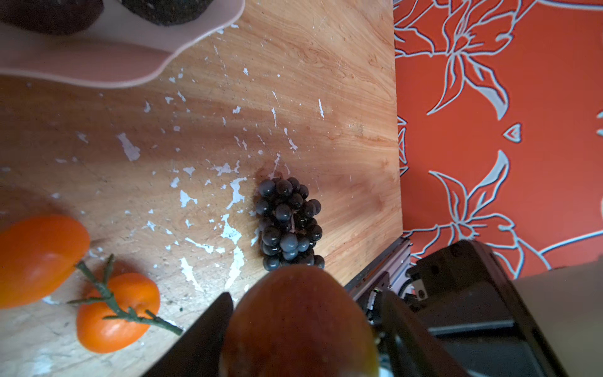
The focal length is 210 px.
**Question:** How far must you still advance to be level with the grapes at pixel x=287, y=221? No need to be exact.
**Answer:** approx. 5 inches

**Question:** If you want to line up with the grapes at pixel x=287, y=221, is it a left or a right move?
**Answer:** left

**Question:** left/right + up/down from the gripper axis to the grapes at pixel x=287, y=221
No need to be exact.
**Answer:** 1 inch to the left and 2 inches down

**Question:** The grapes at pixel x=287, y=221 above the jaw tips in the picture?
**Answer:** yes

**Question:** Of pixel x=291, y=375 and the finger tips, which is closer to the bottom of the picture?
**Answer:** pixel x=291, y=375

